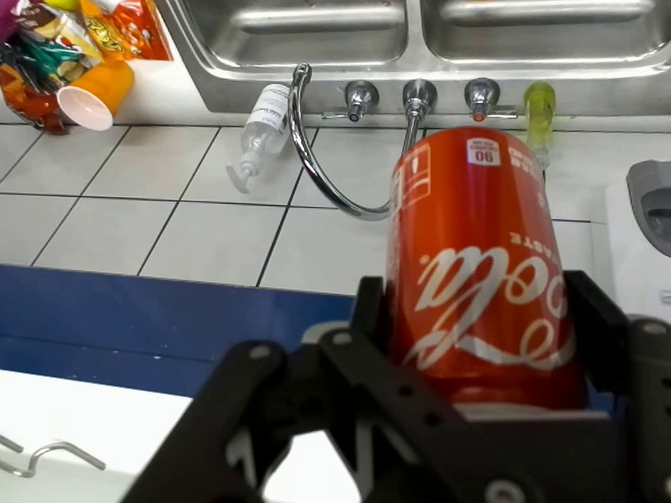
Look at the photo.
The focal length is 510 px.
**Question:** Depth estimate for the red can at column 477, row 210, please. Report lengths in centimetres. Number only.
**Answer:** 14.5

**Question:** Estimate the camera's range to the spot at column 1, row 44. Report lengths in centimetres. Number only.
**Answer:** 84.7

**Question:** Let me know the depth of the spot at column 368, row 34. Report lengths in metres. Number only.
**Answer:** 0.877

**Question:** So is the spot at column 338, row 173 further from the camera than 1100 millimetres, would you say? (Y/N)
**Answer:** N

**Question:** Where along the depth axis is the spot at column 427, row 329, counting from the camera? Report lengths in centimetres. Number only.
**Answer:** 13.2

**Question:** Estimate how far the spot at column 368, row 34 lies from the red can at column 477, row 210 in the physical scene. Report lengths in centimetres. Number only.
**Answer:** 81.8

